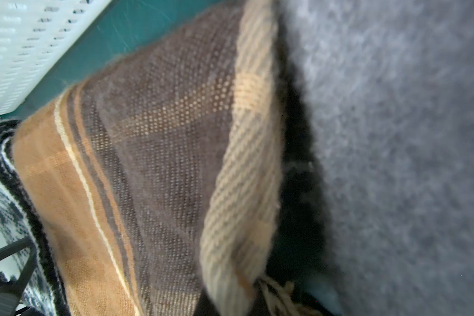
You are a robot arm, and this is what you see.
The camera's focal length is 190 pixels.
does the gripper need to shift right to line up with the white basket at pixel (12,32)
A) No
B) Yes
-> A)
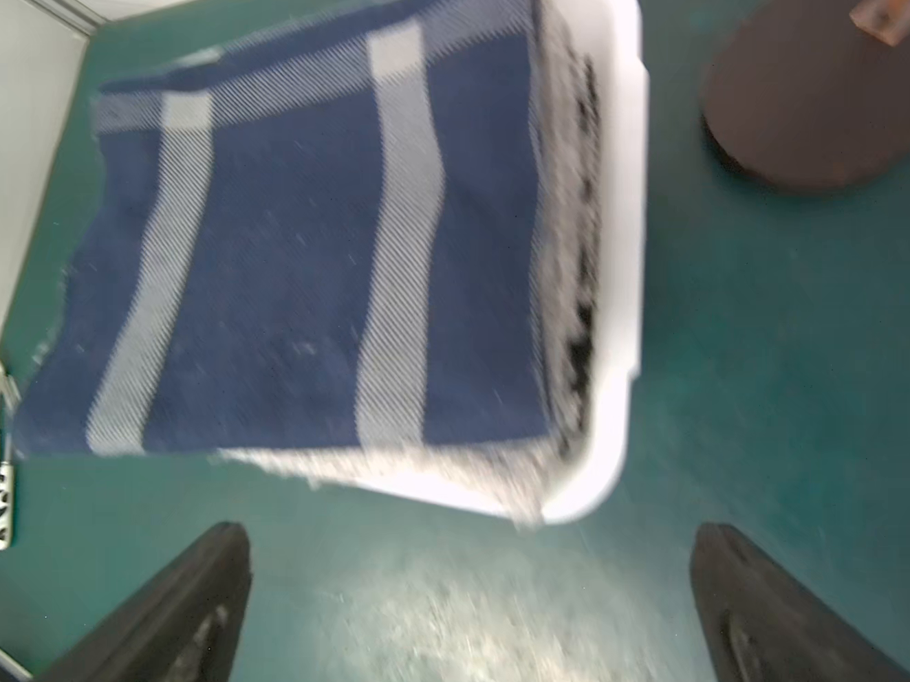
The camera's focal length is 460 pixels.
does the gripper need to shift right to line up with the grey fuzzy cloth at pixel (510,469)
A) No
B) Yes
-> B)
